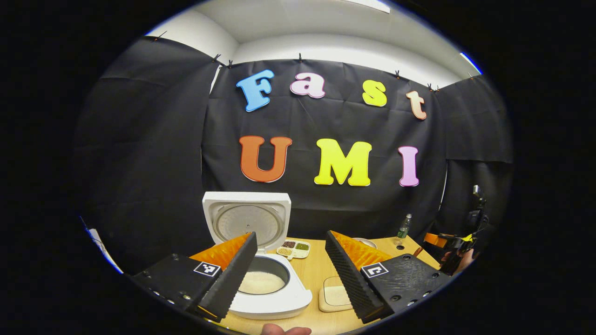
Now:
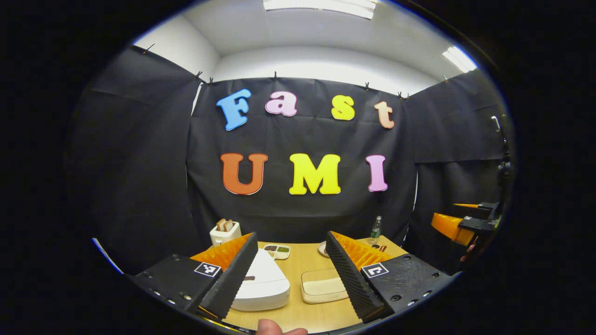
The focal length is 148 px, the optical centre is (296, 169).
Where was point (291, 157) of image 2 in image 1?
[318, 142]
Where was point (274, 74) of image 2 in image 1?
[299, 56]
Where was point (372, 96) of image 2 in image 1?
[403, 85]
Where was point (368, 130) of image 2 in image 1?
[401, 119]
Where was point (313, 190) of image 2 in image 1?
[340, 181]
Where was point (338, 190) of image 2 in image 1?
[367, 183]
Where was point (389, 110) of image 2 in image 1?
[421, 100]
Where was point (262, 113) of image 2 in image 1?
[287, 94]
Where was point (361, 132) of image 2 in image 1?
[394, 121]
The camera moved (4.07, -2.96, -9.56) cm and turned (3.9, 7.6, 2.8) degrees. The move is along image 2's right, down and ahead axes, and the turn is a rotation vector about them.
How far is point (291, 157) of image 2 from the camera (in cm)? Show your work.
Match in image 1: (318, 142)
Lens distortion: small
With the camera's turn undone = (318, 142) rotated by (-3.9, -7.6, -2.8) degrees = (297, 152)
Disparity in x = 297 - 291 = 6 px, too small to triangulate
Depth ≈ 92.3 cm
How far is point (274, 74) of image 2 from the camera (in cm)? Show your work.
Match in image 1: (299, 56)
Lens distortion: too large to triangulate
Depth ≈ 91.0 cm
